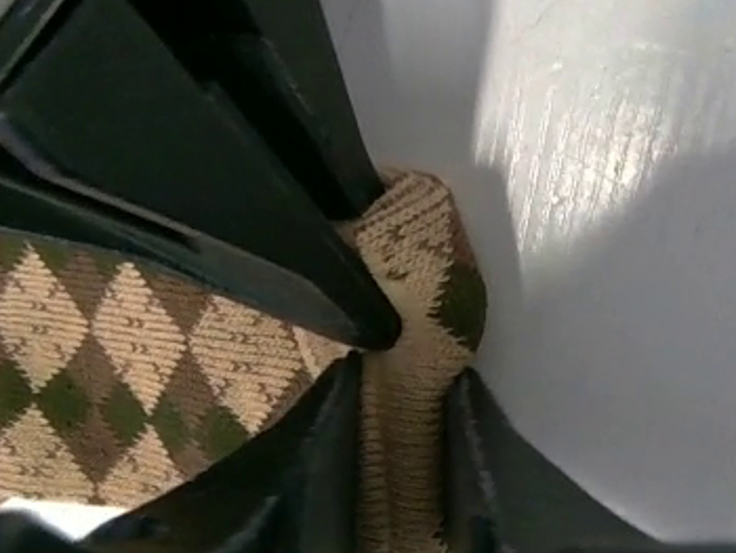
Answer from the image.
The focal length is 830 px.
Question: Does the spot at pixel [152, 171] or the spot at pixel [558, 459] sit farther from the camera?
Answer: spot at pixel [558, 459]

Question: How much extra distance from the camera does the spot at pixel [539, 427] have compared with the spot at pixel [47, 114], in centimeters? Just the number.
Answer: 6.2

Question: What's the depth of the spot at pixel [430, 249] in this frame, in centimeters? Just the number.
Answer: 13.3

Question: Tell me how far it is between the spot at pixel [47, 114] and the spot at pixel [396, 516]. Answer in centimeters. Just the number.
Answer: 8.8

